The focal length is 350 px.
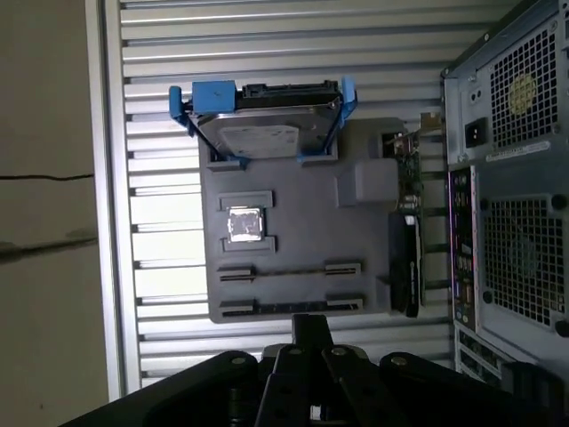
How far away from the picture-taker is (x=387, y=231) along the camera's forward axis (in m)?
0.369

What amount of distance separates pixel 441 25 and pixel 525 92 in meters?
0.154

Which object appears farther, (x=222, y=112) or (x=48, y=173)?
(x=48, y=173)

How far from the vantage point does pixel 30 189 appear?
1182 millimetres

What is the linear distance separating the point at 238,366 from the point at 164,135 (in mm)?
322

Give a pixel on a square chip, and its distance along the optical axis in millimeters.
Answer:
(244, 224), 358 millimeters

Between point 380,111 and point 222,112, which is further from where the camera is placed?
point 380,111

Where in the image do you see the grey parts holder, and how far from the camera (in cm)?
(294, 204), 36.8 cm

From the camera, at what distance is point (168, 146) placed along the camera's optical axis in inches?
14.77

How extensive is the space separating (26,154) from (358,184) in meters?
1.335

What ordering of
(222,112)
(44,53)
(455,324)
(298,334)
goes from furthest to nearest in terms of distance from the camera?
1. (44,53)
2. (455,324)
3. (222,112)
4. (298,334)

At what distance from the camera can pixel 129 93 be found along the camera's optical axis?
1.225 feet

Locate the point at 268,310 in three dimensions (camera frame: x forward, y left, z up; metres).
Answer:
(0.367, 0.018, -0.098)

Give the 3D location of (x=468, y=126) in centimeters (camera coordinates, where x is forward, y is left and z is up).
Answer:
(34.5, -18.1, 8.9)

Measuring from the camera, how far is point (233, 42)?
14.68 inches

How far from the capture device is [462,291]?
0.343 m

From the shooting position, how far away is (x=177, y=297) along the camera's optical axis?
1.241ft

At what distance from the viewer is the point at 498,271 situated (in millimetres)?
289

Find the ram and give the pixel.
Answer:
(294, 305)

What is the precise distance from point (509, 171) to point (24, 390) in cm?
157.6
